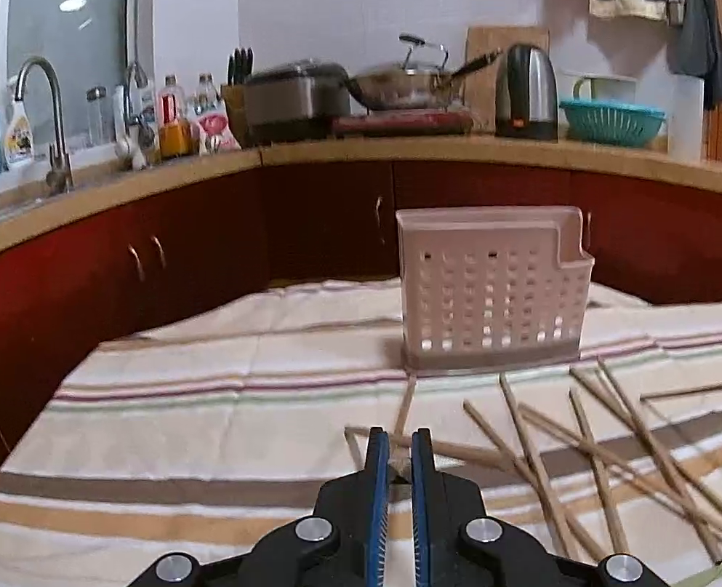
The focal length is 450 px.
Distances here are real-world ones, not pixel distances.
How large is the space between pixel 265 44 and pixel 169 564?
6.179 ft

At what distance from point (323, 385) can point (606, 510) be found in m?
0.27

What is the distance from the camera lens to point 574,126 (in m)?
1.00

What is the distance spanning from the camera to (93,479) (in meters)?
0.30

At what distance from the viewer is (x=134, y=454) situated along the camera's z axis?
1.096ft

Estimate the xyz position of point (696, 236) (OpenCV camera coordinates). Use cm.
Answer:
(61.6, -12.1, 66.1)

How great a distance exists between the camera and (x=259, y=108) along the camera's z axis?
3.774 ft

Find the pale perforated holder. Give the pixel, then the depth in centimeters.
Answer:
(491, 291), 38.6 centimeters

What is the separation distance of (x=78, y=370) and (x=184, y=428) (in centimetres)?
21.9

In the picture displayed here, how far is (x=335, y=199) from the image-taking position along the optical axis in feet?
3.31

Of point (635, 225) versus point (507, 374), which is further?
point (635, 225)

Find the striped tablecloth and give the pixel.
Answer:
(166, 444)

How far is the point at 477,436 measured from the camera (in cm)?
33.3

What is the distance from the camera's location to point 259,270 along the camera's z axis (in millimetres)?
1123

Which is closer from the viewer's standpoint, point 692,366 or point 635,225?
point 692,366

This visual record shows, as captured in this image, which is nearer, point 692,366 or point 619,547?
point 619,547

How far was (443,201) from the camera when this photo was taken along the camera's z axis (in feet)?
2.91

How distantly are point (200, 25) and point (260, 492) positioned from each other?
1.73 metres

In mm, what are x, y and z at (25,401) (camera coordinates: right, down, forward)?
(-573, 163, 586)
